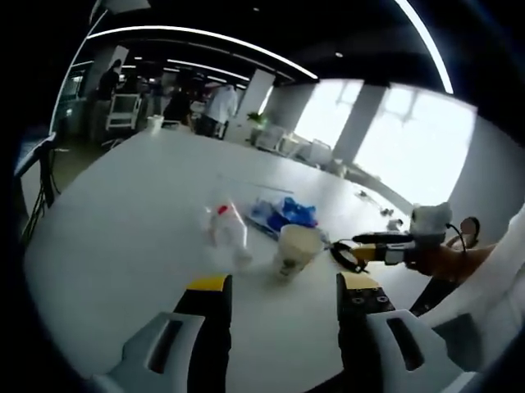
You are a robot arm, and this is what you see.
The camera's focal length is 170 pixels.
- Grasp planning: width of the white paper cup at <292, 262>?
- 0.2 ft
- Between the long white strip at <267, 52> and the white paper cup at <292, 262>, how far is it?
- 14.7 ft
- How far is the white paper cup at <292, 262> from where the picture was taken?
- 0.9 ft
